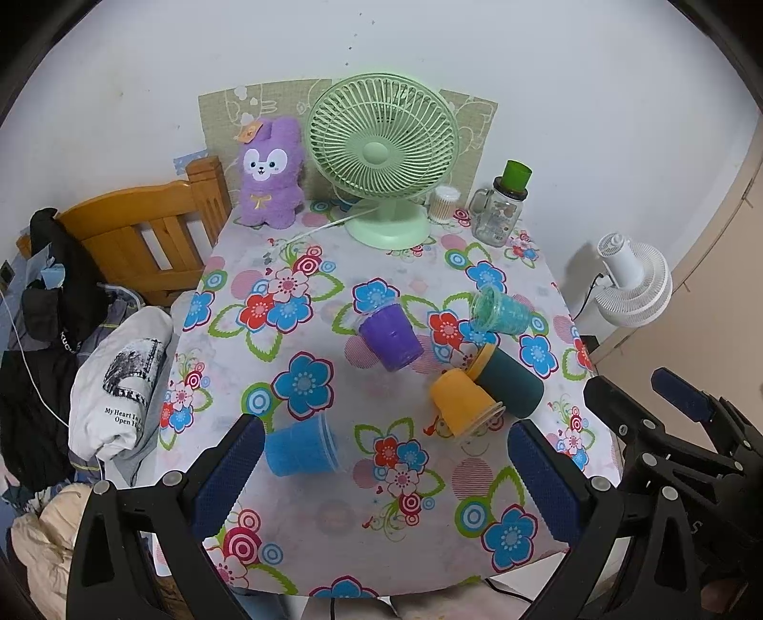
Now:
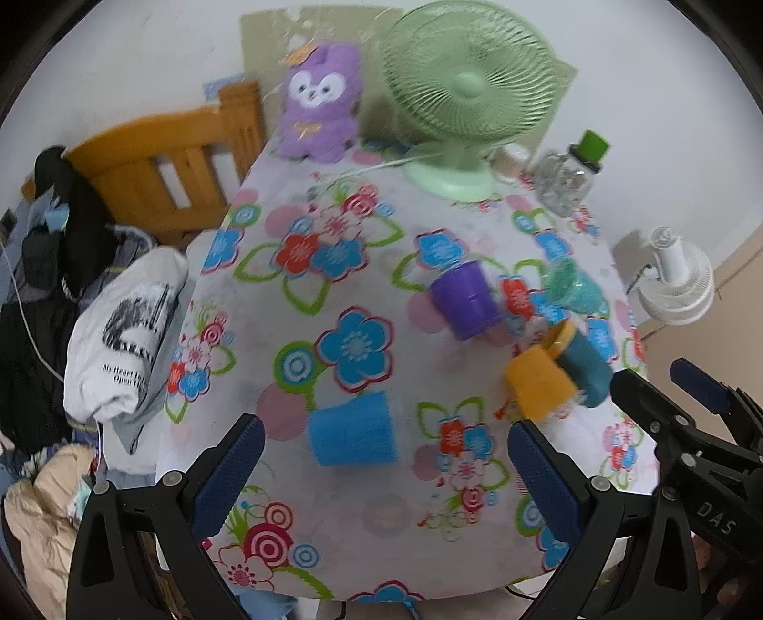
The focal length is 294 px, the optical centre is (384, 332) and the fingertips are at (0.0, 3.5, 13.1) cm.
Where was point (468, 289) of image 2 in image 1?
[389, 327]
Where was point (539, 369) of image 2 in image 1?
[455, 389]
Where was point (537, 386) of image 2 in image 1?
[455, 404]
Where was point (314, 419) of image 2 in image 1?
[268, 439]
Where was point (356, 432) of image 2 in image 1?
[305, 450]
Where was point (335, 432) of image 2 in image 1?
[288, 451]
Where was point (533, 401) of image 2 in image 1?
[454, 418]
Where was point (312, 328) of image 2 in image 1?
[269, 371]
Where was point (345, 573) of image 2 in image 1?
[305, 569]
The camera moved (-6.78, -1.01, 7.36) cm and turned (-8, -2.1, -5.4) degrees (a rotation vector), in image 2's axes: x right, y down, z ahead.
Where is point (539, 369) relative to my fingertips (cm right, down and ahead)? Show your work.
In image 1: (455, 389)
Lens distortion: too large to triangulate
Depth ≈ 27.5 cm
Right of the camera ≈ 16.2 cm
Down from the camera ≈ 3.9 cm
From the fingertips = (right, down, depth) - fingertips = (16.2, 3.9, 27.5) - (0.0, 3.5, 13.1) = (16.2, 0.4, 14.4) cm
If I closed now, would that point be between the fingertips? no
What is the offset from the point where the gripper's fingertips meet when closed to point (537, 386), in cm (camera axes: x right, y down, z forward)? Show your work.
In image 1: (455, 404)
Lens distortion: too large to triangulate
Depth ≈ 27.0 cm
Right of the camera ≈ 15.8 cm
Down from the camera ≈ 5.6 cm
From the fingertips = (right, down, depth) - fingertips = (15.8, 5.6, 27.0) - (0.0, 3.5, 13.1) = (15.8, 2.1, 13.9) cm
If I closed now, would that point be between the fingertips? no
